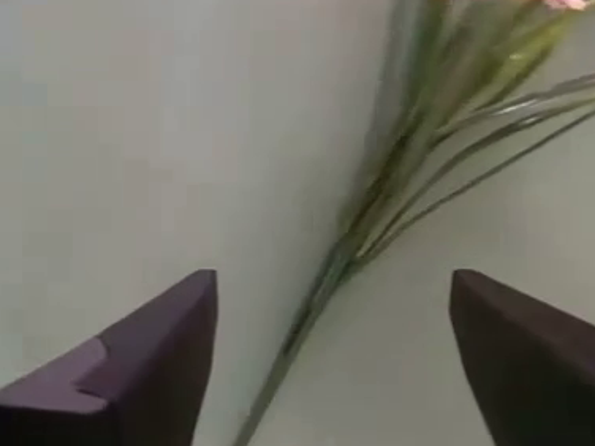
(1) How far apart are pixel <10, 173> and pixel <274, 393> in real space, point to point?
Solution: 13.5 centimeters
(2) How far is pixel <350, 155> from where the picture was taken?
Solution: 20.1 centimeters
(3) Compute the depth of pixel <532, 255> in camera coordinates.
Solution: 19.6 centimeters
